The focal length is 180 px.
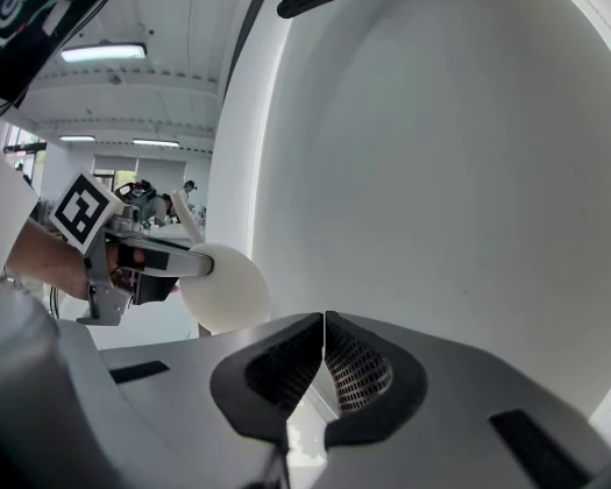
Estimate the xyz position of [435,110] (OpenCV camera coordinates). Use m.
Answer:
(0.105, -0.107, 0.095)

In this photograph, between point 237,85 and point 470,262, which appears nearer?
point 470,262

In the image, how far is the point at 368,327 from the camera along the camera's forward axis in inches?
3.29

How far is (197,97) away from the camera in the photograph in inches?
70.27

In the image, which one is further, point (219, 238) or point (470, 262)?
point (219, 238)

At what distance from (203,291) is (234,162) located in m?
0.57

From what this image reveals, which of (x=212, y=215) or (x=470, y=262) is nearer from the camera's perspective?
(x=470, y=262)

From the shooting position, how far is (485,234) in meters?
0.09

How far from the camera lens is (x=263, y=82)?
1.900ft

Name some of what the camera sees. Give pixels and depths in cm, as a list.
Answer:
- tub wall (470, 182): 8.8 cm

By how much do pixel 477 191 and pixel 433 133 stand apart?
59mm

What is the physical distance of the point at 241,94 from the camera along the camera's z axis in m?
0.59

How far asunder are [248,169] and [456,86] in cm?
69.0

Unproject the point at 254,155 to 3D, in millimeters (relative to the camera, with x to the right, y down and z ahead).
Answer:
(-210, -350, 640)

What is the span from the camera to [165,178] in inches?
155.59

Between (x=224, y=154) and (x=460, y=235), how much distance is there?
29.91 inches

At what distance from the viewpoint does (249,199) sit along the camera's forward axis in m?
0.67

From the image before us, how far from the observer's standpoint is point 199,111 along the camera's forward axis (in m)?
2.10
